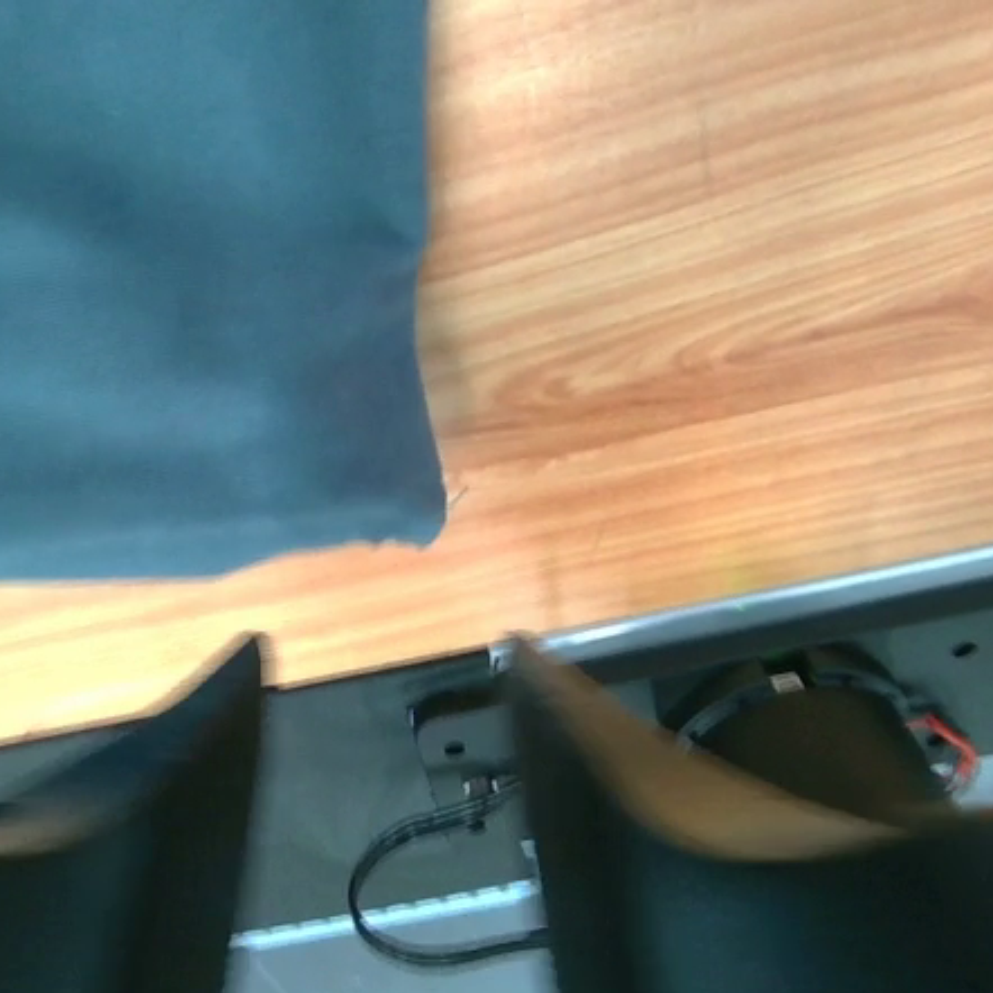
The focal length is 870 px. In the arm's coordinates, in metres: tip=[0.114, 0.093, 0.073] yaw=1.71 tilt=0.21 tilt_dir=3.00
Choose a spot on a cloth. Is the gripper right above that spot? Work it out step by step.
Cloth: at (52, 275)
Where the gripper would land: (374, 465)
Error right in the image ~ -0.060 m
Error up in the image ~ 0.046 m
Image right, in the arm's axes = (cos(yaw), sin(yaw)) = (cos(1.71), sin(1.71)) = (-0.139, 0.990)
Image up, in the arm's axes = (-sin(yaw), cos(yaw)) = (-0.990, -0.139)
Move = error right * image right + error up * image up = -0.060 * (-0.139, 0.990) + 0.046 * (-0.990, -0.139) = (-0.037, -0.066) m
Target = tip + move = (0.114, 0.093) + (-0.037, -0.066) = (0.077, 0.027) m
Distance to move = sqrt((-0.037)**2 + (-0.066)**2) = 0.076 m
Lined up (within 0.02 m)? 0.076 >= 0.02, so no
